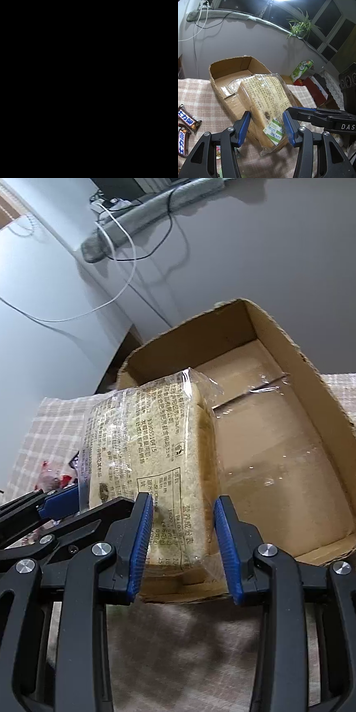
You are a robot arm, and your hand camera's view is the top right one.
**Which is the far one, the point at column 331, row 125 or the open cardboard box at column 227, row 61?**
open cardboard box at column 227, row 61

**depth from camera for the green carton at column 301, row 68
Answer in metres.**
0.807

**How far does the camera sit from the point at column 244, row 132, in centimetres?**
8.4

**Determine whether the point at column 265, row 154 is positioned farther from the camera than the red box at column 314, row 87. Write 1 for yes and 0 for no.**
0

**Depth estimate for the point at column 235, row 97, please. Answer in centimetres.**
22.1

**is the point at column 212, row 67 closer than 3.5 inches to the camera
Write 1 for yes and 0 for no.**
0

